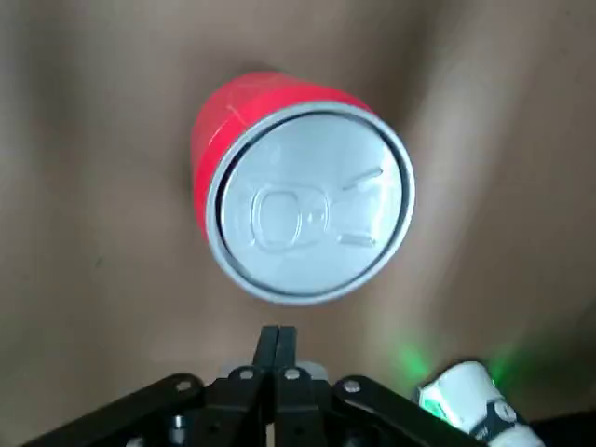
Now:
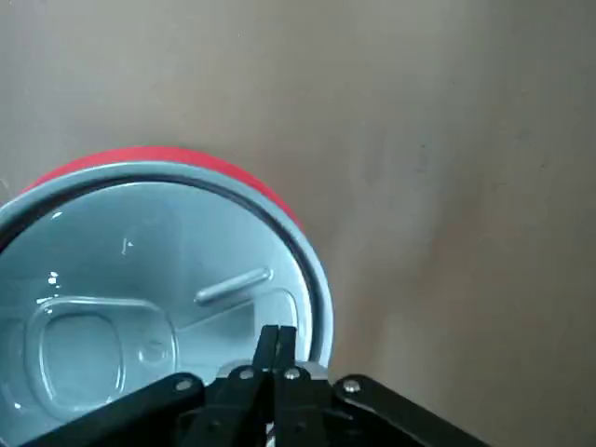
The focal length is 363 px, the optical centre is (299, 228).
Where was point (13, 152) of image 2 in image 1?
[153, 73]
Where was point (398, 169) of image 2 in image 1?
[445, 88]
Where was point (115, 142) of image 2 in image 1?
[226, 64]
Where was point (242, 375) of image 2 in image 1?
on the gripper
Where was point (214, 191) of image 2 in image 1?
[355, 120]
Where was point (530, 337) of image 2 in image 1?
[531, 230]
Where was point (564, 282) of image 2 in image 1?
[569, 187]
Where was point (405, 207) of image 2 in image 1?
[447, 120]
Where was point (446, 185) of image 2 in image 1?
[484, 102]
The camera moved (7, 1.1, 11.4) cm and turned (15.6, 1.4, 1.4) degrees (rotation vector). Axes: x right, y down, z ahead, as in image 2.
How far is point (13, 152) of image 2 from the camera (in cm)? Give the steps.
In image 1: (153, 73)
Lens distortion: small
Without the rotation = (153, 73) rotated by (-15.6, -1.4, -1.4) degrees = (151, 183)
Disparity in x = 151 − 13 = 138 px
Pixels from centre = 151 − 299 = -148 px
Depth = (focal length × move right − pixels from centre × move ahead) / disparity = (363 × 7 − (-148) × 11.4) / 138 = (2541 − (-1687.2)) / 138 = 4228.2 / 138 = 30.6 cm
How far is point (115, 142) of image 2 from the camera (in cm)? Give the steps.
In image 1: (226, 64)
Lens distortion: small
Without the rotation = (226, 64) rotated by (-15.6, -1.4, -1.4) degrees = (220, 174)
Disparity in x = 220 − 115 = 105 px
Pixels from centre = 220 − 299 = -79 px
Depth = (focal length × move right − pixels from centre × move ahead) / disparity = (363 × 7 − (-79) × 11.4) / 105 = (2541 − (-900.6)) / 105 = 3441.6 / 105 = 32.8 cm
